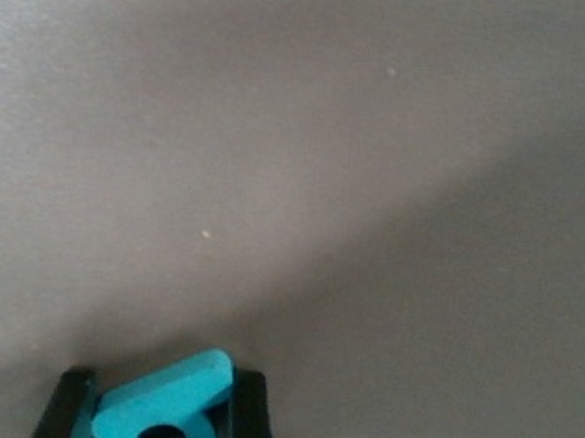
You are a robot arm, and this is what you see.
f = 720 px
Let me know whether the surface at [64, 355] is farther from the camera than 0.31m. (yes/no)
No.
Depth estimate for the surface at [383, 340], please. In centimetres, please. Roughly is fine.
About 16cm.
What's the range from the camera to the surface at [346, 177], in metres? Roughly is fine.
About 0.15m.
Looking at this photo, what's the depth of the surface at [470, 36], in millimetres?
About 143mm.
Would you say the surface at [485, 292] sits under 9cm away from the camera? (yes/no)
No.
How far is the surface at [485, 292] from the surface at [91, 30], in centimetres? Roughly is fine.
About 10cm.
